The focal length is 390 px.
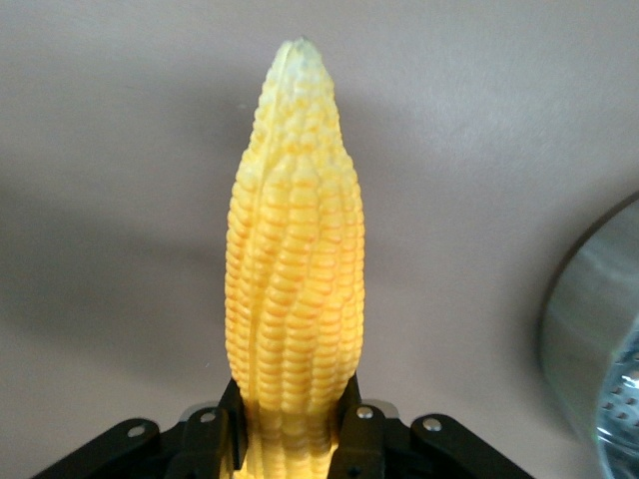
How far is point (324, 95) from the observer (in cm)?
10.7

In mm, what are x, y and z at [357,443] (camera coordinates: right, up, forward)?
(9, -51, 98)

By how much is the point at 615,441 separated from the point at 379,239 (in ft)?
0.777

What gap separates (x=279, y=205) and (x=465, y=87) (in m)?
0.185

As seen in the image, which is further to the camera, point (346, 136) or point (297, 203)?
point (346, 136)

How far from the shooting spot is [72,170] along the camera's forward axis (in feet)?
0.941

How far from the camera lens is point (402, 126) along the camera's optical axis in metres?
0.247

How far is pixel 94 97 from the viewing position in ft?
0.874

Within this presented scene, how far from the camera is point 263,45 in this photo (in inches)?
9.53

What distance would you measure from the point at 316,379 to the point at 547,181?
212mm

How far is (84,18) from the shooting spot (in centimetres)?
25.0

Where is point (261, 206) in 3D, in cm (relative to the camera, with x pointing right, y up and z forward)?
(-1.7, 1.0, 10.6)

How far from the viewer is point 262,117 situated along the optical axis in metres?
0.110

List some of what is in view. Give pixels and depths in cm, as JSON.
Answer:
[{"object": "corn", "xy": [294, 249], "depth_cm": 10.5}]

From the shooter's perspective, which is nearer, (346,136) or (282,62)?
(282,62)

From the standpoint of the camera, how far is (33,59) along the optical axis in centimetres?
26.3

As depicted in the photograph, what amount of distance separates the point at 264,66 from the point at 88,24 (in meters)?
0.120
